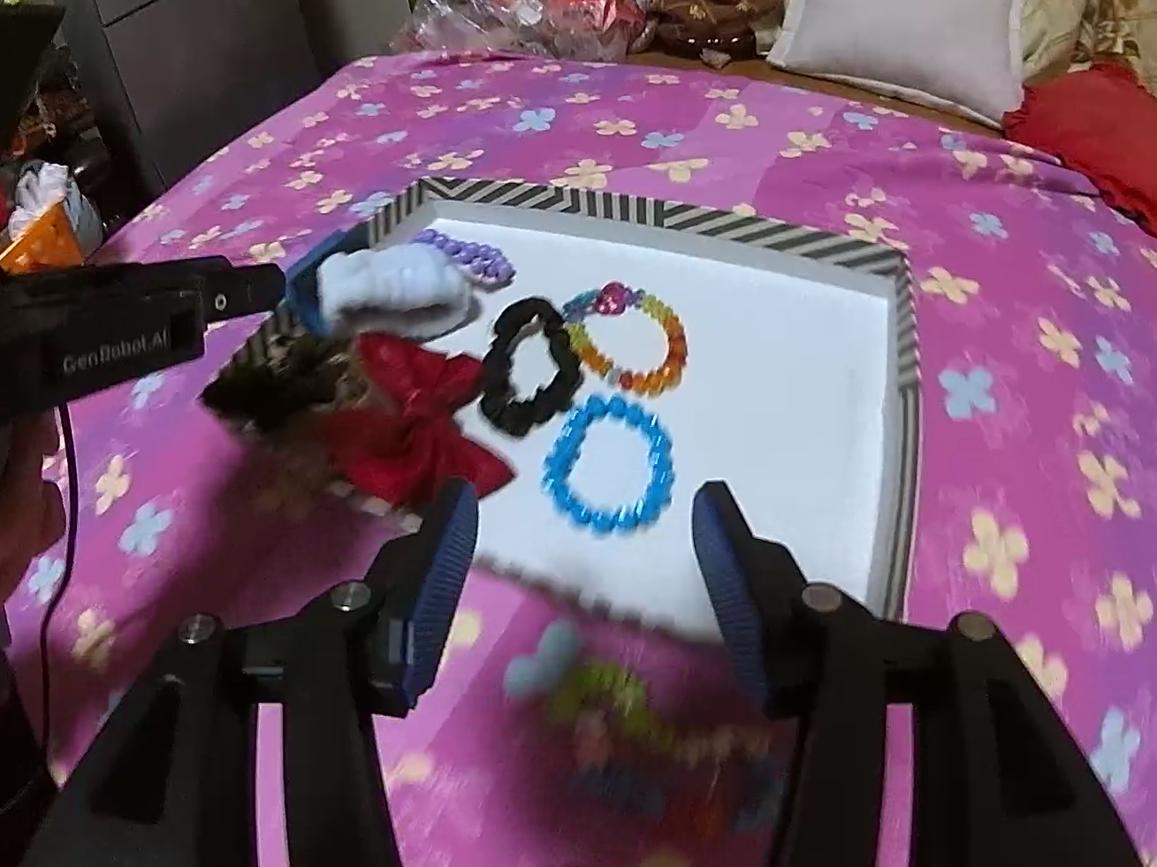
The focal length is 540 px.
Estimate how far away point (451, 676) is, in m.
0.17
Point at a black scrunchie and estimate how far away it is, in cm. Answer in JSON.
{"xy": [513, 416], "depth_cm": 24.5}
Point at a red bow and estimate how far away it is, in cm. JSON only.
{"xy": [399, 452], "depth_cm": 21.2}
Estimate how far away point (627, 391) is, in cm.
25.7
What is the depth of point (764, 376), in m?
0.26
